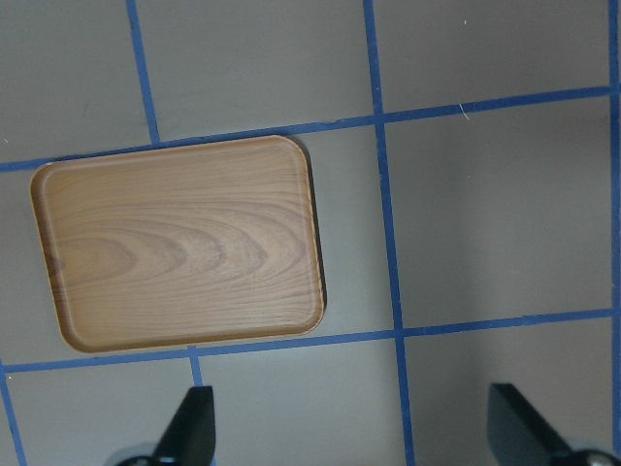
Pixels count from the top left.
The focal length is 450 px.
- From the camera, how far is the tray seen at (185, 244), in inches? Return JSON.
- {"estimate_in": 19.9}
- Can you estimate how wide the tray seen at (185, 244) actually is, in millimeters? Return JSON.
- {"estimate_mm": 313}
